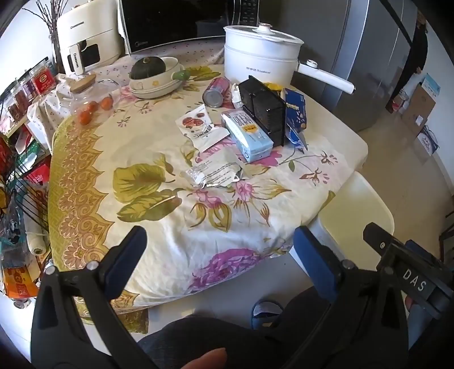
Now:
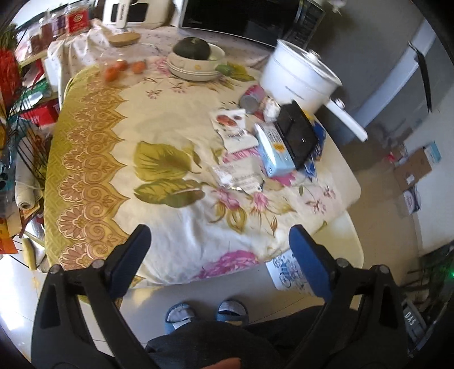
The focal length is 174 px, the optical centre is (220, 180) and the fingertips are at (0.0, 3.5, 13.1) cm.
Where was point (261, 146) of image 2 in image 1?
[232, 133]
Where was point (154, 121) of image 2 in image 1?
[127, 146]
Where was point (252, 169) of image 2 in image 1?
[225, 160]
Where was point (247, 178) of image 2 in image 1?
[220, 171]
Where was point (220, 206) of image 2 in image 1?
[199, 207]
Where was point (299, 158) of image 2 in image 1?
[277, 132]
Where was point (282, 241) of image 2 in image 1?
[281, 228]
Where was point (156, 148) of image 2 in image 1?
[130, 170]
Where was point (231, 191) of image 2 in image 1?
[208, 189]
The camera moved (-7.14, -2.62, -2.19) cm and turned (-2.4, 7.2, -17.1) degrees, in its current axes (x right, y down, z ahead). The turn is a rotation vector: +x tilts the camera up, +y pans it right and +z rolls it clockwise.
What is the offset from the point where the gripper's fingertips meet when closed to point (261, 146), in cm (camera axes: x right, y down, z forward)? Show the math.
In image 1: (232, 133)
Lens distortion: small
With the camera's turn undone = (232, 133) rotated by (2.4, -7.2, 17.1) degrees = (225, 128)
Shift in x = 225 - 261 = -36 px
Pixels from centre = 225 - 220 = 5 px
Depth = (focal length * move right - pixels from centre * move ahead) / shift = (174 * (-7.14) - 5 * (-2.19)) / (-36) = (-1242.36 - (-10.95)) / (-36) = -1231.41 / (-36) = 34.2 cm
Right of the camera: about 8.4 cm
Down from the camera: about -6.9 cm
From the fingertips = (right, down, depth) - fingertips = (8.4, -6.9, 34.2) - (0.0, 3.5, 13.1) = (8.4, -10.4, 21.1) cm
Would closing now pinch that exact spot? no
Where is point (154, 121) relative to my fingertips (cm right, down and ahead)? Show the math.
In image 1: (127, 146)
Lens distortion: too large to triangulate
Depth: about 31.3 cm
Right of the camera: about -12.9 cm
Down from the camera: about -11.6 cm
From the fingertips = (right, down, depth) - fingertips = (-12.9, -11.6, 31.3) - (0.0, 3.5, 13.1) = (-12.9, -15.1, 18.2) cm
Would closing now pinch that exact spot? no
